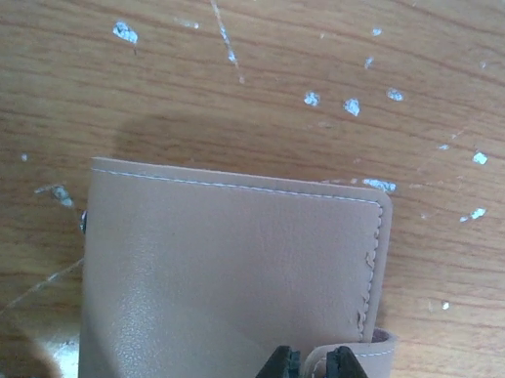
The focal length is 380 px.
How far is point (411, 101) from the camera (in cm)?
11.6
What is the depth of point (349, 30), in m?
0.109
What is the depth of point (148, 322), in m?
0.093
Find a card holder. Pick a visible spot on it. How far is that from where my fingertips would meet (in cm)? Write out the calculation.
Where the fingertips would meet: at (317, 362), depth ≈ 9.6 cm
Card holder: at (212, 269), depth ≈ 9.4 cm
Ahead = object depth − fingertip depth = 9.4 − 9.6 = -0.2 cm
Right of the fingertips ≈ -2.6 cm
Down from the fingertips ≈ -2.4 cm
Straight-line distance = √(ahead² + right² + down²) = √((-0.2)² + (-2.6)² + (-2.4)²) = 3.5 cm
